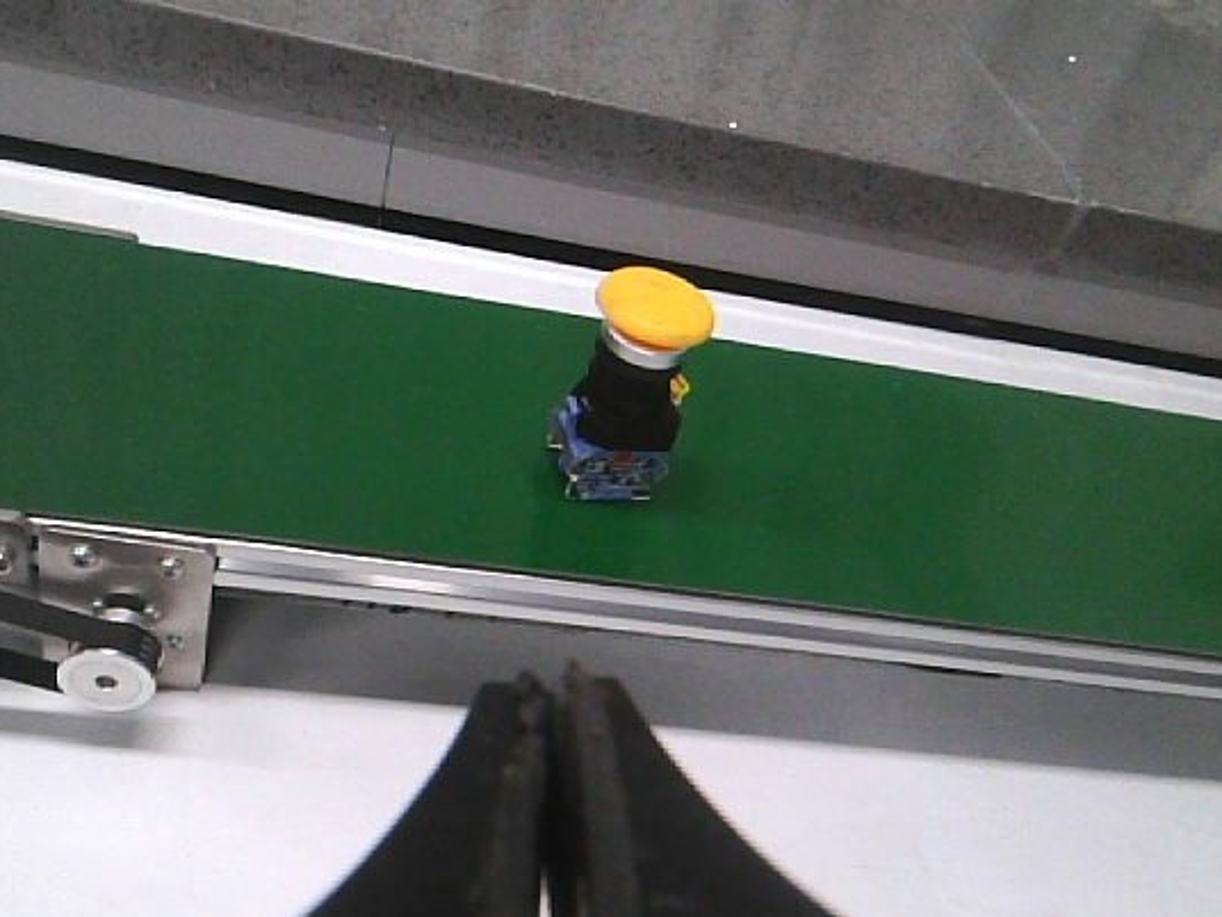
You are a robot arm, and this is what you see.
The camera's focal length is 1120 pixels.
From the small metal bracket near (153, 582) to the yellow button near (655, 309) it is 172 mm.
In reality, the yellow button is 37 mm wide.
